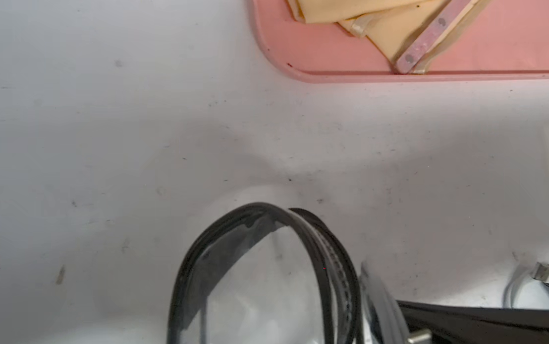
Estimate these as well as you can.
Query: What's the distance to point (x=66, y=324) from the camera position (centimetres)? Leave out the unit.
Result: 17.1
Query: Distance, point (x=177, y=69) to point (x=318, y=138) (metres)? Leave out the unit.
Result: 0.091
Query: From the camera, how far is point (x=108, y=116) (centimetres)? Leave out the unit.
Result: 19.6
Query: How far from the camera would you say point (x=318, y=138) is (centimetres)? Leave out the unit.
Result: 21.9
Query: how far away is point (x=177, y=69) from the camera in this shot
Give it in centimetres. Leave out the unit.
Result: 20.9
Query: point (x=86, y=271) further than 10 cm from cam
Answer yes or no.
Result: Yes
